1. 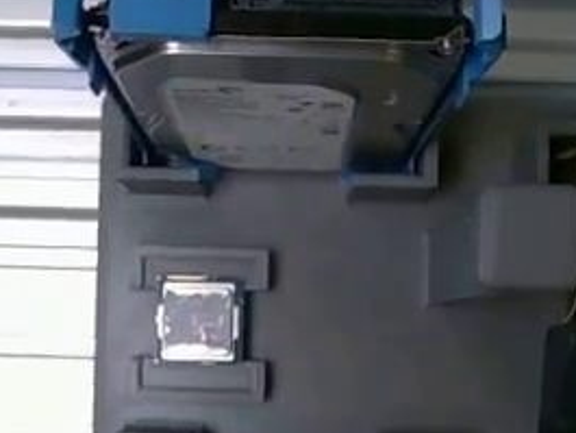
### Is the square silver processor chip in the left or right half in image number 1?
Left

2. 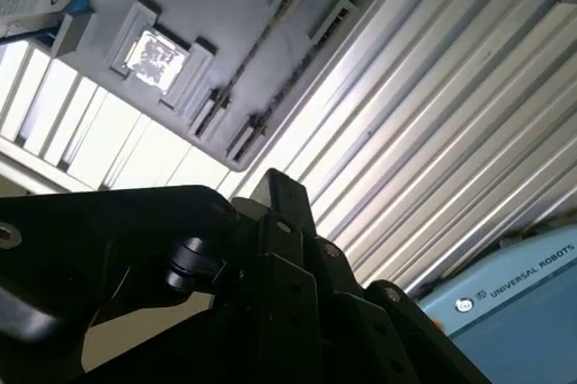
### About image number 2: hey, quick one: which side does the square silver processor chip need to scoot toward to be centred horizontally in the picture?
Right

